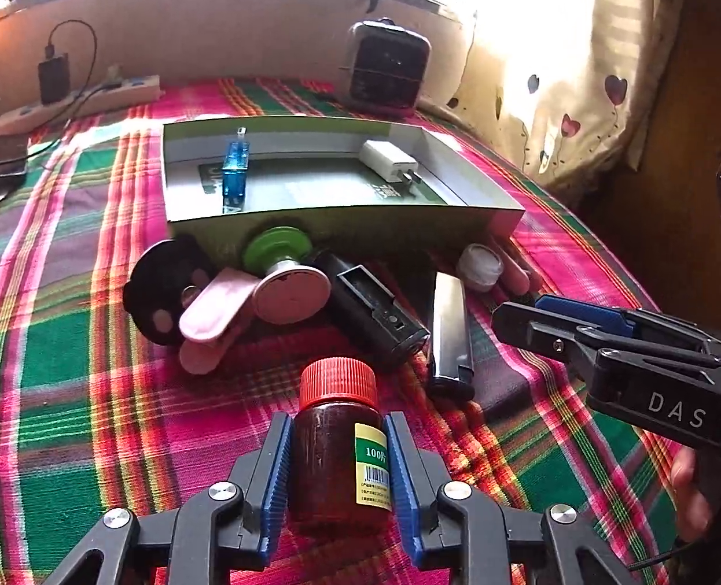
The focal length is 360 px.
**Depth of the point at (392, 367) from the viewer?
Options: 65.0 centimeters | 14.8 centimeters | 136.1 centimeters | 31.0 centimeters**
14.8 centimeters

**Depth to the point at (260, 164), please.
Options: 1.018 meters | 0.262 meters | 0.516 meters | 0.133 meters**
0.262 meters

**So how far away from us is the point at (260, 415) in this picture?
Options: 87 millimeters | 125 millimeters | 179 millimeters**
125 millimeters

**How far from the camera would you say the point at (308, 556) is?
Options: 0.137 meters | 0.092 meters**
0.092 meters

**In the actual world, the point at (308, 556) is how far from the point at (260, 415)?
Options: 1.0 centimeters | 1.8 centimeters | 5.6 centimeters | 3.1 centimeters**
5.6 centimeters

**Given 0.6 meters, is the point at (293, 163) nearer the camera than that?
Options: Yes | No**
Yes

